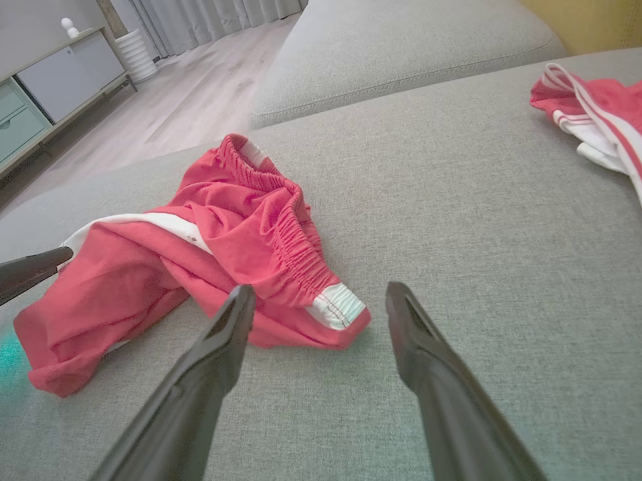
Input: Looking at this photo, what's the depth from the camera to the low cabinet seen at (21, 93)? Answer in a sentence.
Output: The z-distance from the camera to the low cabinet seen at (21, 93) is 187 cm.
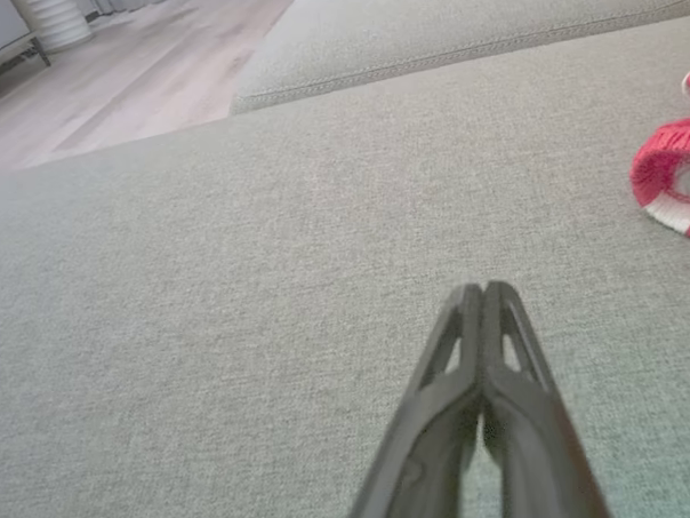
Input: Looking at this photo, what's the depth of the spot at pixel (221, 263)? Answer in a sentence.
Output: The z-distance from the camera to the spot at pixel (221, 263) is 27 cm.
